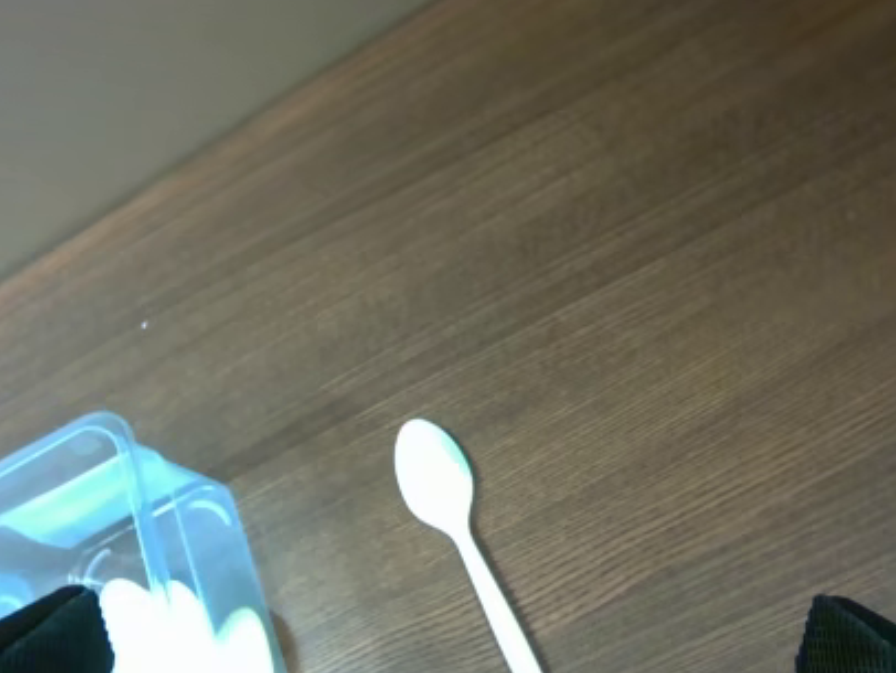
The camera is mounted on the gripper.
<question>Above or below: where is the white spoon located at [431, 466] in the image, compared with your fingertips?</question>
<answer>Above</answer>
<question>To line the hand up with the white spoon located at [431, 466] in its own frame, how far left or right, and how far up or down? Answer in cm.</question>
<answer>Left 1.3 cm; down 13.1 cm</answer>
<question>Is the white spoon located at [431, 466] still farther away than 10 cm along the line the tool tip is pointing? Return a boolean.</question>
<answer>True</answer>
